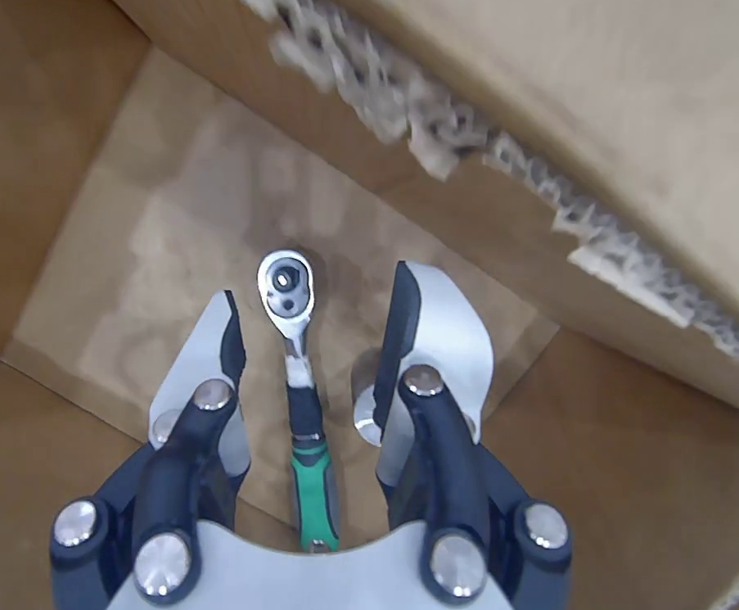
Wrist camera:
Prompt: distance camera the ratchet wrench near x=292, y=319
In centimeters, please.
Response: 21.5 cm.

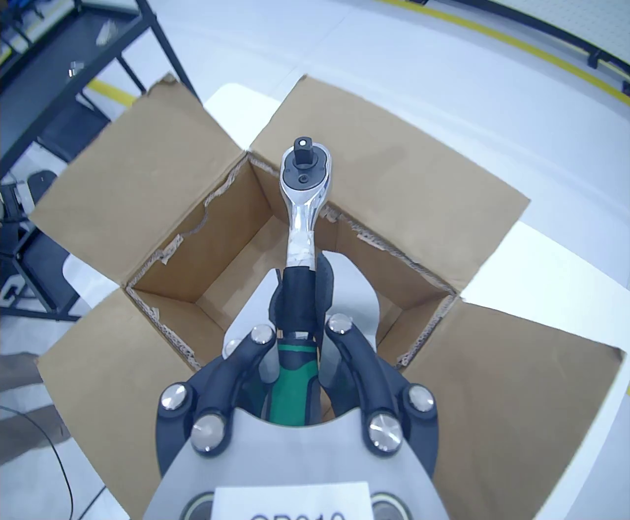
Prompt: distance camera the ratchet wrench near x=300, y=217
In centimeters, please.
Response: 14.0 cm.

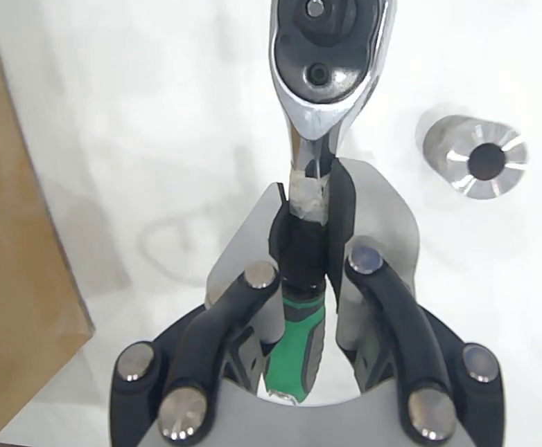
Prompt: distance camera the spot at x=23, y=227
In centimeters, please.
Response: 26.1 cm.

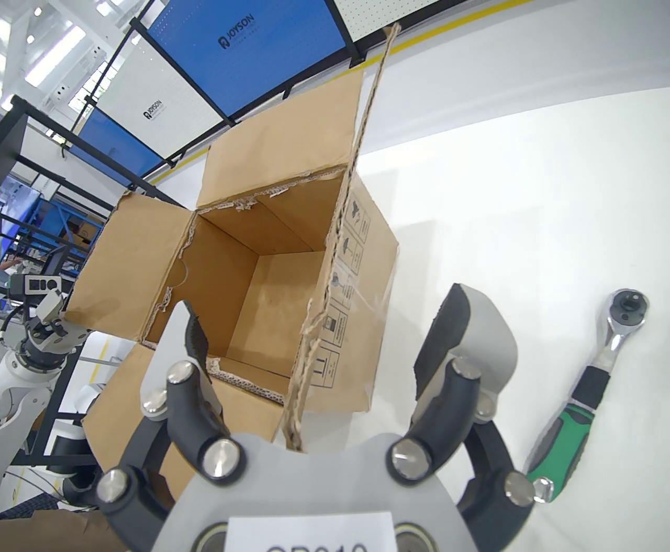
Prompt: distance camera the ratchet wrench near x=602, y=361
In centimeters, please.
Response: 21.1 cm.

